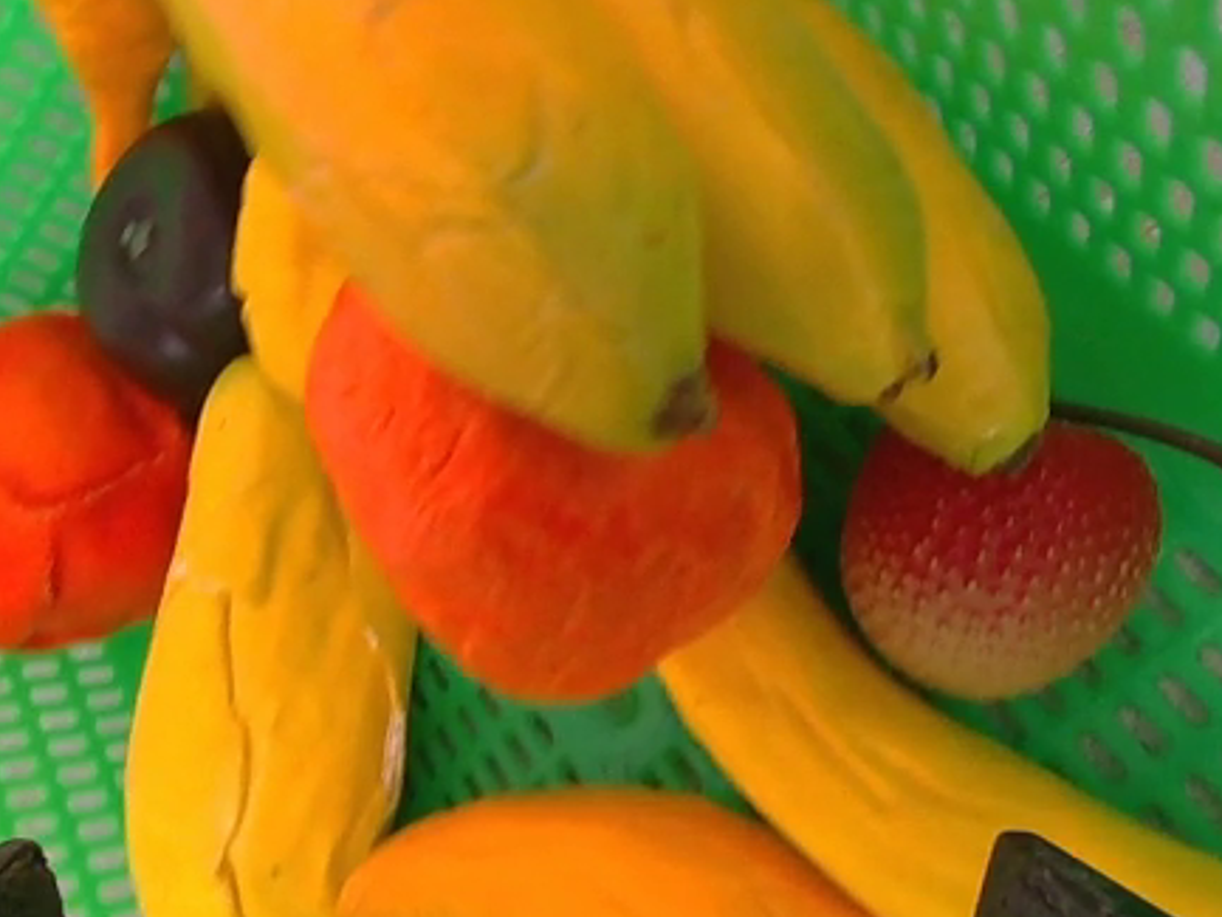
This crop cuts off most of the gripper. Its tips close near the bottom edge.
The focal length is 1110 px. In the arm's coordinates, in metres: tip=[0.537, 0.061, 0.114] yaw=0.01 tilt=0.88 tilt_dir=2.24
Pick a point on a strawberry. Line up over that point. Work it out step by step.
Strawberry: pixel (994, 560)
Spot straight below the gripper: (800, 842)
Gap right in the image ≈ 0.027 m
Gap up in the image ≈ 0.035 m
Image right, in the arm's axes = (cos(yaw), sin(yaw)) = (cos(0.01), sin(0.01)) = (1.000, 0.010)
Image up, in the arm's axes = (-sin(yaw), cos(yaw)) = (-0.010, 1.000)
Move = gap right * image right + gap up * image up = 0.027 * (1.000, 0.010) + 0.035 * (-0.010, 1.000) = (0.027, 0.035) m
Target = tip + move = (0.537, 0.061) + (0.027, 0.035) = (0.564, 0.096) m
Length of the move = sqrt(0.027^2 + 0.035^2) = 0.044 m
Lined up already (within 0.02 m)? 0.044 >= 0.02, so no
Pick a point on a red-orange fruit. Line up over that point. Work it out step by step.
Red-orange fruit: pixel (543, 529)
Spot straight below the gripper: (800, 842)
Gap right in the image ≈ -0.004 m
Gap up in the image ≈ 0.035 m
Image right, in the arm's axes = (cos(yaw), sin(yaw)) = (cos(0.01), sin(0.01)) = (1.000, 0.010)
Image up, in the arm's axes = (-sin(yaw), cos(yaw)) = (-0.010, 1.000)
Move = gap right * image right + gap up * image up = -0.004 * (1.000, 0.010) + 0.035 * (-0.010, 1.000) = (-0.004, 0.035) m
Target = tip + move = (0.537, 0.061) + (-0.004, 0.035) = (0.533, 0.096) m
Length of the move = sqrt((-0.004)^2 + 0.035^2) = 0.035 m
Lined up already (within 0.02 m)? 0.035 >= 0.02, so no
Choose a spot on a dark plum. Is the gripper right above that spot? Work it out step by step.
Dark plum: pixel (162, 255)
Spot straight below the gripper: (800, 842)
Gap right in the image ≈ -0.111 m
Gap up in the image ≈ 0.103 m
Image right, in the arm's axes = (cos(yaw), sin(yaw)) = (cos(0.01), sin(0.01)) = (1.000, 0.010)
Image up, in the arm's axes = (-sin(yaw), cos(yaw)) = (-0.010, 1.000)
Move = gap right * image right + gap up * image up = -0.111 * (1.000, 0.010) + 0.103 * (-0.010, 1.000) = (-0.112, 0.102) m
Target = tip + move = (0.537, 0.061) + (-0.112, 0.102) = (0.425, 0.163) m
Length of the move = sqrt((-0.112)^2 + 0.102^2) = 0.151 m
Lined up (within 0.02 m)? 0.151 >= 0.02, so no
